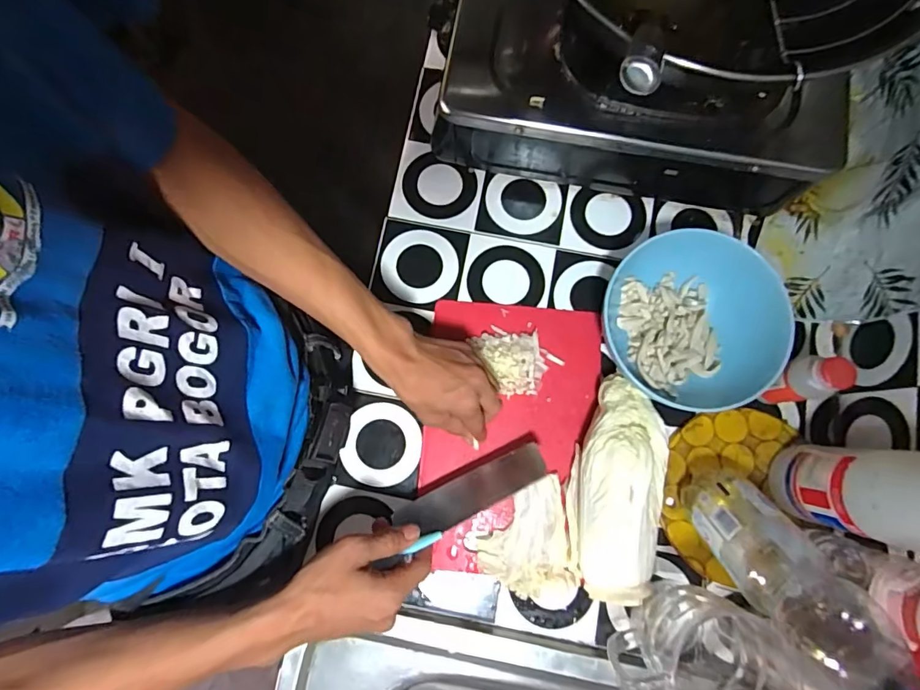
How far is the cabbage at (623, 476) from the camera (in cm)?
45.2
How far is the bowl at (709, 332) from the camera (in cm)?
48.2
